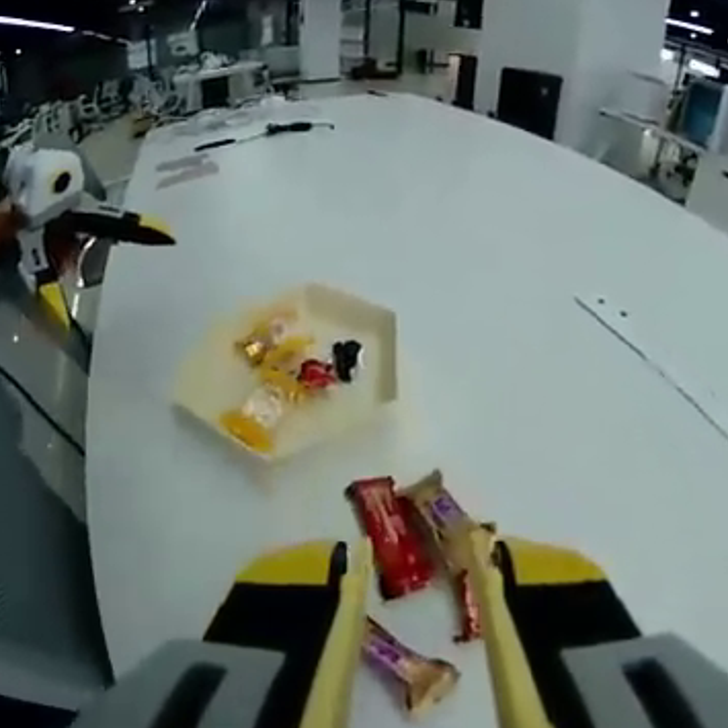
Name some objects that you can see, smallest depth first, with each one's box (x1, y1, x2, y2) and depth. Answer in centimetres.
1. purple gold candy bar: [361, 617, 459, 718]; 19.5 cm
2. red candy bar: [453, 570, 482, 644]; 23.1 cm
3. red candy bar: [345, 478, 433, 599]; 26.1 cm
4. yellow wrapped candy: [219, 367, 301, 453]; 33.1 cm
5. red wrapped candy: [297, 359, 338, 392]; 37.0 cm
6. beige hexagonal tray: [172, 283, 398, 461]; 37.4 cm
7. yellow wrapped candy: [258, 334, 314, 373]; 38.3 cm
8. yellow wrapped candy: [236, 308, 297, 367]; 39.7 cm
9. black wrapped candy: [332, 340, 363, 383]; 40.2 cm
10. black computer monitor: [496, 68, 564, 139]; 244.5 cm
11. black computer monitor: [199, 76, 230, 109]; 416.7 cm
12. gray chair: [96, 80, 125, 119]; 436.0 cm

